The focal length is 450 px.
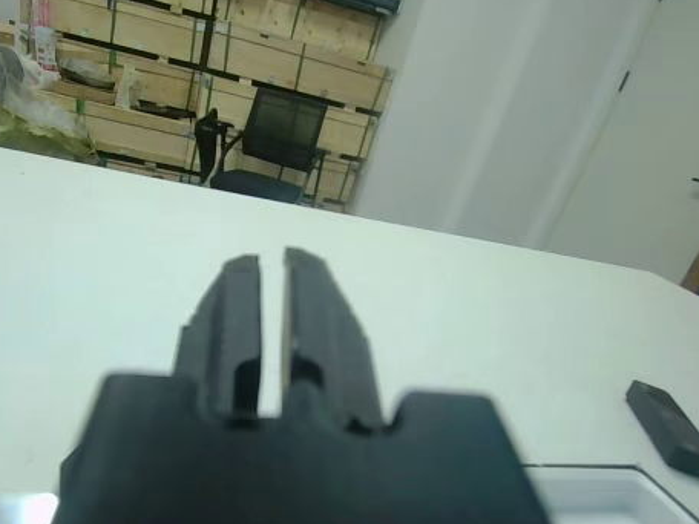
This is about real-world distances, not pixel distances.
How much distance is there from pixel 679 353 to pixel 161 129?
2.433 m

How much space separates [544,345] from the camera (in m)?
0.401

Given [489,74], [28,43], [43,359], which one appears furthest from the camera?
[489,74]

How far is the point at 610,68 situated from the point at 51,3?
3.121 m

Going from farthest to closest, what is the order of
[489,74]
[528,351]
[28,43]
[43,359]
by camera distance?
[489,74]
[28,43]
[528,351]
[43,359]

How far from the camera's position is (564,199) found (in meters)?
3.167

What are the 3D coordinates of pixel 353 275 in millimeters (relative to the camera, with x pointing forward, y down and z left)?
(431, 12, -3)

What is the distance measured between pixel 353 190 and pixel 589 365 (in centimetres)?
268.5

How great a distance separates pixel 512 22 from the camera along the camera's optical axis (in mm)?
2746

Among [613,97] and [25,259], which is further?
[613,97]

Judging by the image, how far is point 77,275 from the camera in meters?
0.286

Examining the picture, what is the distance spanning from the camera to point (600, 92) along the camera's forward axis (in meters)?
2.974

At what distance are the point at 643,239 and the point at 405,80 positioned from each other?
1.513 meters

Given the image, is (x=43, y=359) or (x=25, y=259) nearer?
(x=43, y=359)

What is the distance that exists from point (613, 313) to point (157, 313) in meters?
0.486

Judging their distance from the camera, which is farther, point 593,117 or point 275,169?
point 593,117

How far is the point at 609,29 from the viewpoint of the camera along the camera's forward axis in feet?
9.380

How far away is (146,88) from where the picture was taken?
8.261ft

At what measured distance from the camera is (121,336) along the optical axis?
239mm

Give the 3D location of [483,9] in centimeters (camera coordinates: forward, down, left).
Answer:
(269.8, -134.9, -70.2)

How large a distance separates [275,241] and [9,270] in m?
0.242

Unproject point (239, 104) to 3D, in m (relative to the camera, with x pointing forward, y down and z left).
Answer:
(2.619, -0.906, 0.631)

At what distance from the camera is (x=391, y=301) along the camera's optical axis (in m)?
0.397
